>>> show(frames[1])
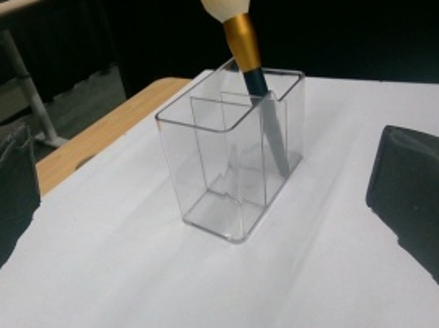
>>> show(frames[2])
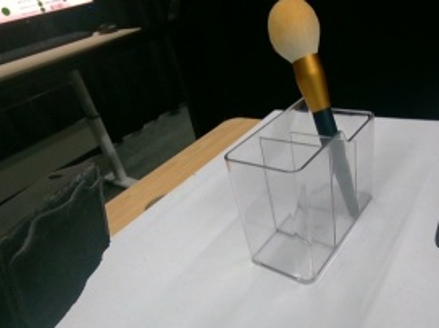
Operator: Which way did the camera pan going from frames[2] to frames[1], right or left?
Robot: Right.
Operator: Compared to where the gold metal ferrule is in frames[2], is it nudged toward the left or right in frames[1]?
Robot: Left.
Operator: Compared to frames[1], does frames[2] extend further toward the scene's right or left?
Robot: Left.
